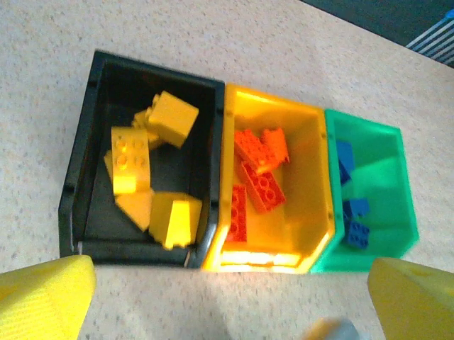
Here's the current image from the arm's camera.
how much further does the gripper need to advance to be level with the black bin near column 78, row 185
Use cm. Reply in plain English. 10.9 cm forward.
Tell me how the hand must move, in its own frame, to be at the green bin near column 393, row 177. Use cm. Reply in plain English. Move 20.3 cm right, 9.2 cm down and 23.8 cm forward.
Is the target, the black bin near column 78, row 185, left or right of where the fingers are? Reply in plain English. Left, that's it.
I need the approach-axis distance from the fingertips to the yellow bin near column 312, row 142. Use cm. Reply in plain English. Close to 22.4 cm.
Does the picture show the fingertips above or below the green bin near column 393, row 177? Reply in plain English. In the picture, the fingertips are below the green bin near column 393, row 177.
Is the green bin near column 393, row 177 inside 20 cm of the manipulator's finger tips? no
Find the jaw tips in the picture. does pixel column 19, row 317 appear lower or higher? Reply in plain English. In the picture, pixel column 19, row 317 appears lower than the jaw tips.
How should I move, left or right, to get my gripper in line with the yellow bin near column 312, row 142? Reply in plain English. Right, no doubt.
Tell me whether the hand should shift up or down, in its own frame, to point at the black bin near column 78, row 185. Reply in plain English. It's down.
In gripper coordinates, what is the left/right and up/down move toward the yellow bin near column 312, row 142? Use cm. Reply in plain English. Shift 9.0 cm right and 4.1 cm down.
